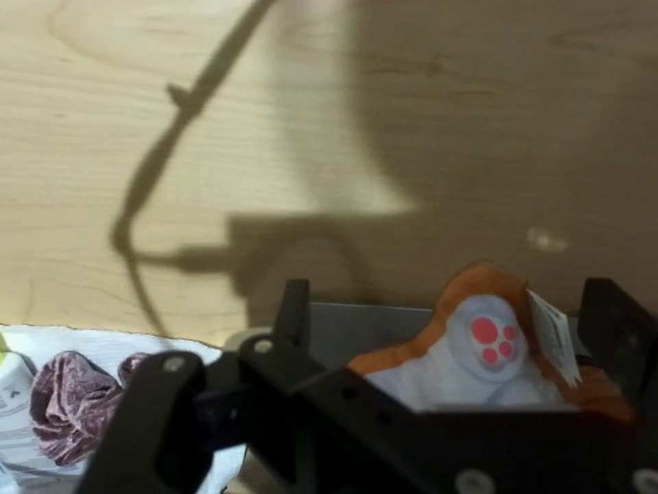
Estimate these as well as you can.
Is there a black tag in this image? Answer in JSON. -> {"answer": false}
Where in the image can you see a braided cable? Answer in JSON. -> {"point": null}
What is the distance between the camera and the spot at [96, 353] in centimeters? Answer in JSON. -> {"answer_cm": 28.9}
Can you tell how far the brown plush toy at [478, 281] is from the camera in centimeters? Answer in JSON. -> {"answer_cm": 19.2}
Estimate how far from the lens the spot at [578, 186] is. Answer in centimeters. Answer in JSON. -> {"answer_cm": 21.9}
